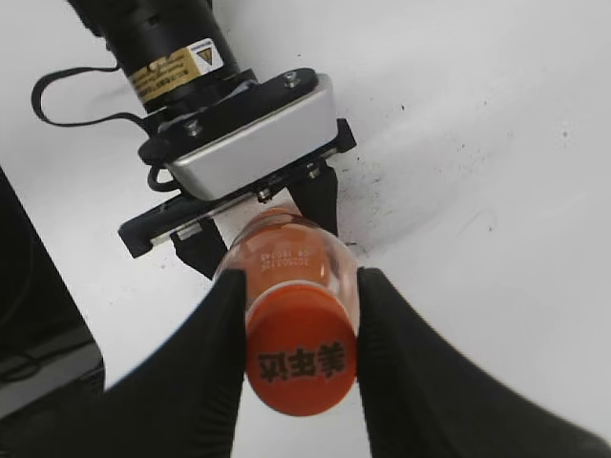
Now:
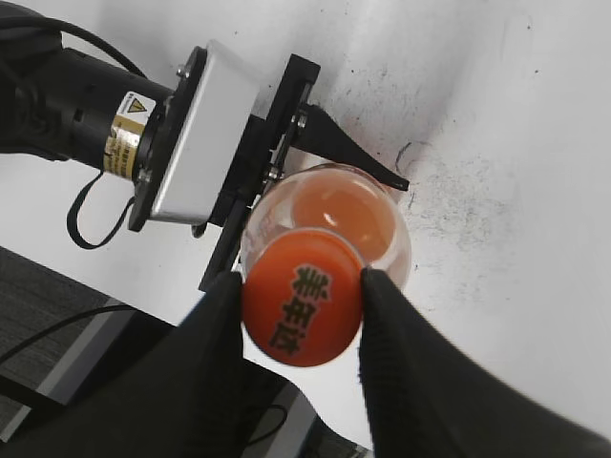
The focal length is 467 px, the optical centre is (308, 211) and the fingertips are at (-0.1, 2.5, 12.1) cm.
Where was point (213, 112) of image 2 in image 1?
[290, 129]
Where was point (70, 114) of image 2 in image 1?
[146, 14]
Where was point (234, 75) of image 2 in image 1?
[325, 116]
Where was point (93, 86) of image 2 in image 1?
[183, 7]
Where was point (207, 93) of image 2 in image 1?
[298, 114]
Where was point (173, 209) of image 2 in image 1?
[195, 173]
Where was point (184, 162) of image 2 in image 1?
[239, 146]
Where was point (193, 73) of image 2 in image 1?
[298, 89]
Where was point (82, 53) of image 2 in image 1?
out of view
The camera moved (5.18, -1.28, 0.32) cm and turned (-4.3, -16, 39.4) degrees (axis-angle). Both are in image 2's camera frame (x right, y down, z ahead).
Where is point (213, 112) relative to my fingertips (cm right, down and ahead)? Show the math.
Same point in image 1: (290, 129)
Lens distortion: small
Without the rotation = (290, 129) rotated by (4.3, 16, -39.4) degrees = (351, 81)
Shift in x = 351 - 213 = 138 px
Pixels from centre = 351 - 308 = 43 px
Depth = (focal length * move right - pixels from centre * move ahead) / shift = (467 * 5.18 - 43 * 0.32) / 138 = (2419.06 - 13.76) / 138 = 2405.3 / 138 = 17.4 cm
Right of the camera = (x - centre x) * depth / focal length = (213 - 308) * 17.4 / 467 = -3.5 cm
Down from the camera = (y - centre y) * depth / focal length = (112 - 211) * 17.4 / 467 = -3.7 cm
From the fingertips = (right, down, depth) - fingertips = (-3.5, -3.7, 17.4) - (-0.1, 2.5, 12.1) = (-3.4, -6.2, 5.3) cm
Between the fingers? no
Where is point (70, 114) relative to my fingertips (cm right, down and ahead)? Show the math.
Same point in image 1: (146, 14)
Lens distortion: small
Without the rotation = (146, 14) rotated by (4.3, 16, -39.4) degrees = (179, 92)
Shift in x = 179 - 70 = 109 px
Pixels from centre = 179 - 308 = -129 px
Depth = (focal length * move right - pixels from centre * move ahead) / shift = (467 * 5.18 - (-129) * 0.32) / 109 = (2419.06 - (-41.28)) / 109 = 2460.34 / 109 = 22.6 cm
Right of the camera ~ -11.4 cm
Down from the camera ~ -4.6 cm
From the fingertips = (right, down, depth) - fingertips = (-11.4, -4.6, 22.6) - (-0.1, 2.5, 12.1) = (-11.3, -7.1, 10.5) cm
Between the fingers? no
